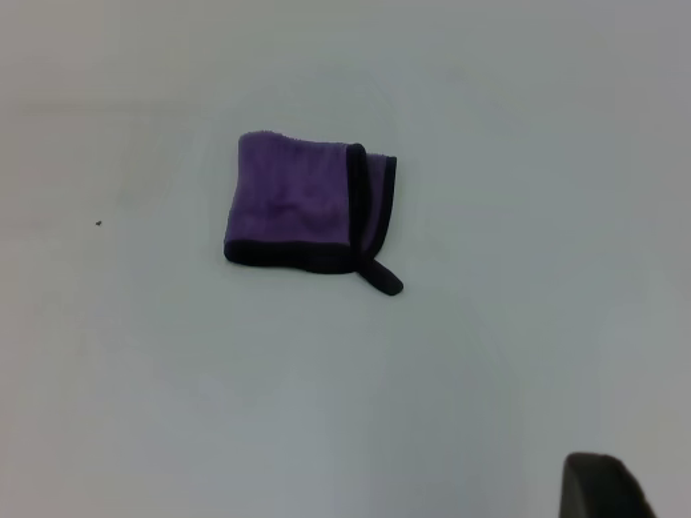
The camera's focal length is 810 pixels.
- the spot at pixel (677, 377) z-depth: 0.526 metres
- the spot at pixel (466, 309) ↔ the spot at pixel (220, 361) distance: 0.170 metres
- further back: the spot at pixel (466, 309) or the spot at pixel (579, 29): the spot at pixel (579, 29)
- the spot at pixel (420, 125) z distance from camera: 0.649 metres
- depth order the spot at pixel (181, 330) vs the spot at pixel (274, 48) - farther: the spot at pixel (274, 48)
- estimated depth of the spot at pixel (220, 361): 0.527 metres
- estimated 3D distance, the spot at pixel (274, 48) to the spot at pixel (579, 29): 0.264 metres
